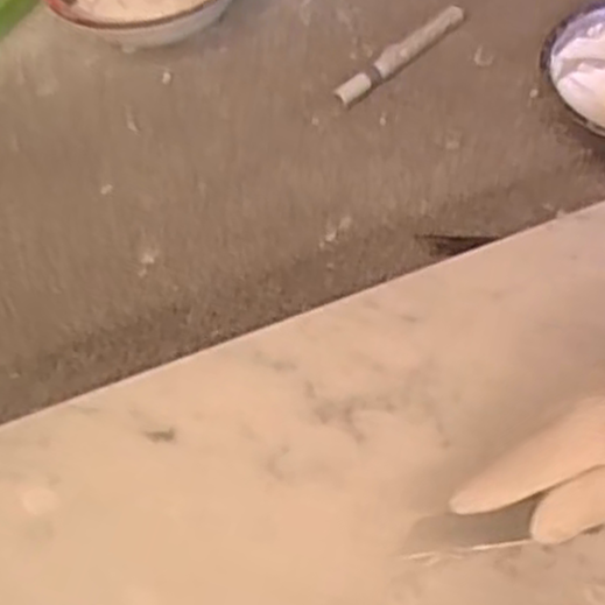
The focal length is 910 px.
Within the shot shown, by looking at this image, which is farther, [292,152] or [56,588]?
[292,152]

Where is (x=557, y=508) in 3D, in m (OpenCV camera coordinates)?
(0.114, 0.092, 0.392)

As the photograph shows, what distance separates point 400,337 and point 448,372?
0.034m

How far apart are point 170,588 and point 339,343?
15.6 cm

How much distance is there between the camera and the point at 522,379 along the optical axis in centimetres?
48.2

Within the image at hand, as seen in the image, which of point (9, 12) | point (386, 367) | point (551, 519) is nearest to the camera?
point (551, 519)

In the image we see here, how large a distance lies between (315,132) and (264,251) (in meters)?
0.121

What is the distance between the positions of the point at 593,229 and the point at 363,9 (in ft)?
1.230

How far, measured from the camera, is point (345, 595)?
424 mm

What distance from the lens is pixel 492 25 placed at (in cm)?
77.3

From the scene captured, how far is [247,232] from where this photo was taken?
0.658 metres

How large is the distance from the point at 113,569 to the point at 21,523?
54 mm

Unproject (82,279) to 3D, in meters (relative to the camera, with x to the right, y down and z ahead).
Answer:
(-0.143, -0.013, 0.648)

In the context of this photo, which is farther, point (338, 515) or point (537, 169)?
point (537, 169)

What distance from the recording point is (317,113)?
2.380 ft

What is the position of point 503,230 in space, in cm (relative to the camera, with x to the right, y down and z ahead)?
(13.7, -4.9, 61.8)

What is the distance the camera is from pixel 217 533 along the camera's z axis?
45.2cm

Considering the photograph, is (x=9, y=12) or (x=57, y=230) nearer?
(x=57, y=230)

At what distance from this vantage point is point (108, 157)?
72.6cm

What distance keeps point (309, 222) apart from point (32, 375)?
0.205 metres

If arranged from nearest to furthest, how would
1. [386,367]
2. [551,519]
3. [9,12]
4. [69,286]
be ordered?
[551,519] → [386,367] → [69,286] → [9,12]

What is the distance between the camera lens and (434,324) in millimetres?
505

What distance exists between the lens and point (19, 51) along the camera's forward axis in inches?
32.34
